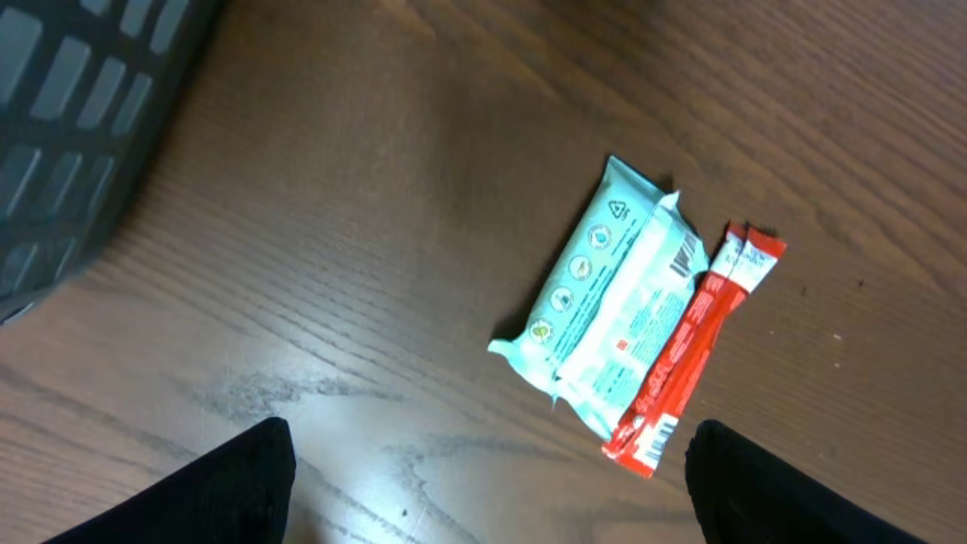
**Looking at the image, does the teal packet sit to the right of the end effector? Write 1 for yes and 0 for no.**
1

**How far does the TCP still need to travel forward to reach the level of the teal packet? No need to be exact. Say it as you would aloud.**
Fifteen centimetres.

